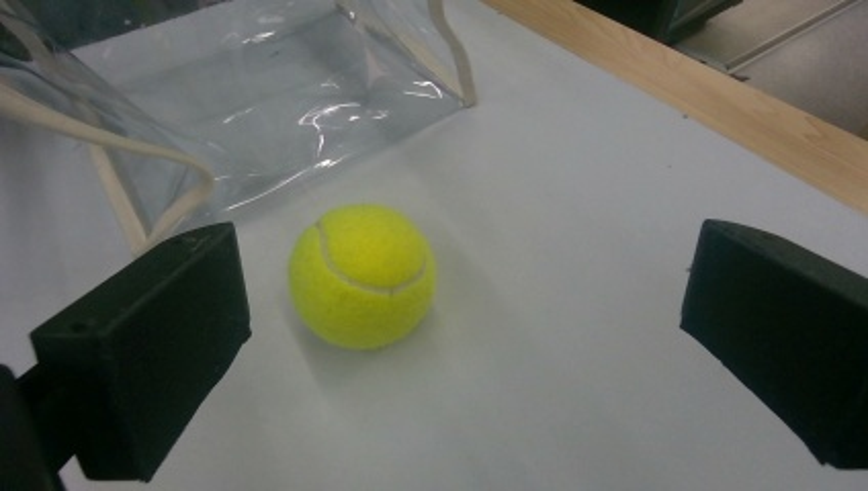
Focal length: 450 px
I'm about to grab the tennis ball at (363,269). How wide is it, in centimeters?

Best guess: 6.3 cm.

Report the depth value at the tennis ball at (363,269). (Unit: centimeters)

I'd estimate 17.8 cm.

